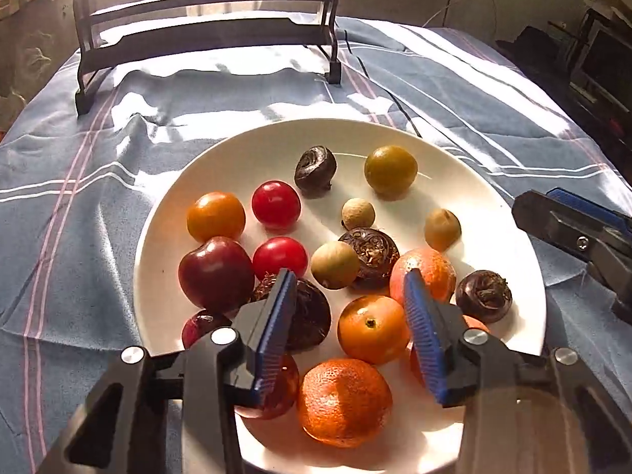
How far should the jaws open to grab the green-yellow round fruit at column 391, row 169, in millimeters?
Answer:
40 millimeters
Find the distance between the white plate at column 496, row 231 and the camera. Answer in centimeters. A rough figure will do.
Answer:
22 centimeters
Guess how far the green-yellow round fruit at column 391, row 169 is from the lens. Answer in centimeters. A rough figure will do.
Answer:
23 centimeters
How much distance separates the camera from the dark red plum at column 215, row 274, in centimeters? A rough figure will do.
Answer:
14 centimeters
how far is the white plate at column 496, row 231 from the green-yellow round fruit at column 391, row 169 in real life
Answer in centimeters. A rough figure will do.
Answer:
9 centimeters
